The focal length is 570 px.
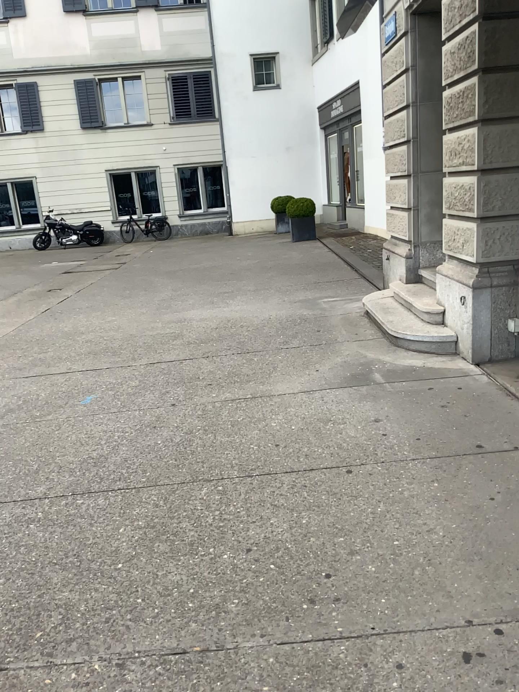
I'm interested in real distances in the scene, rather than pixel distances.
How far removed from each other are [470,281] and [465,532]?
227 cm

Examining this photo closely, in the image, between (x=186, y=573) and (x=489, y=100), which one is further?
(x=489, y=100)

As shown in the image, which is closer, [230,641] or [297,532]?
[230,641]

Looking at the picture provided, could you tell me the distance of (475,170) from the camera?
12.9 feet

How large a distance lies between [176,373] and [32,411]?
114 cm

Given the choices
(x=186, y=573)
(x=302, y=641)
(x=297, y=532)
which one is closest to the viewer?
(x=302, y=641)

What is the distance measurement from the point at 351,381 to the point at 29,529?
2.37 metres

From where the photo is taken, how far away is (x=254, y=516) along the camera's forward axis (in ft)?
8.55

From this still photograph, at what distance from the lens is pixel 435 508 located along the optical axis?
2508 millimetres

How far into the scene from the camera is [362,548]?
2.29 m

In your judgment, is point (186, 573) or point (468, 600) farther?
point (186, 573)

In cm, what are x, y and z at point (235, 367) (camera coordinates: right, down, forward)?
(-19, 24, 473)

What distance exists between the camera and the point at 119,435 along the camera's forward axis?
3.69 metres

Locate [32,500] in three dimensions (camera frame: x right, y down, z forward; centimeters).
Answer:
(-116, 83, 295)

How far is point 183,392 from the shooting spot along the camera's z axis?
170 inches

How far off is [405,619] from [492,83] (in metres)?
3.41

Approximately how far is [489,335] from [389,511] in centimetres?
219

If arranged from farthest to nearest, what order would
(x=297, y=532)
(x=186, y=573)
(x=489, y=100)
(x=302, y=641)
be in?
(x=489, y=100)
(x=297, y=532)
(x=186, y=573)
(x=302, y=641)

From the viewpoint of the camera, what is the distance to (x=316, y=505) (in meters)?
2.64

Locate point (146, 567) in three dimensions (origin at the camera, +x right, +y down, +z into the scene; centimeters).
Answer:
(-45, 93, 232)

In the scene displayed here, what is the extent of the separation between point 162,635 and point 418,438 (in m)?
1.79

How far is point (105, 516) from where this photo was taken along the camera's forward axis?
2727 millimetres

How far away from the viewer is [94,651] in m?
1.92
